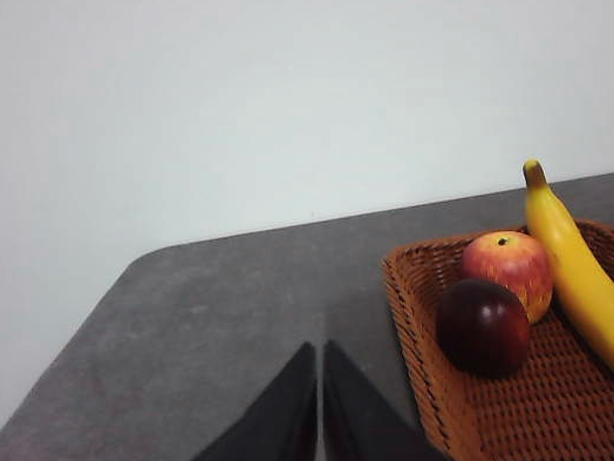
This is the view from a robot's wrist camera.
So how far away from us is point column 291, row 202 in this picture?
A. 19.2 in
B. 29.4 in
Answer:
B
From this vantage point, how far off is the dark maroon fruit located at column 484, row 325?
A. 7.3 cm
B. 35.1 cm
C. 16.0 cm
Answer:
B
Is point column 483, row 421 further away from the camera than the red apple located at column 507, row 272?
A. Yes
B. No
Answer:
B
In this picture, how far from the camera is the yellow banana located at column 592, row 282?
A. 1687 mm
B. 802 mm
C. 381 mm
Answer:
C
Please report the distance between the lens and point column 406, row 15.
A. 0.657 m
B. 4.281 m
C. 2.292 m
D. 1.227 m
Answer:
A
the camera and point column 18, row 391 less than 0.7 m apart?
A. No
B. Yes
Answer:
A
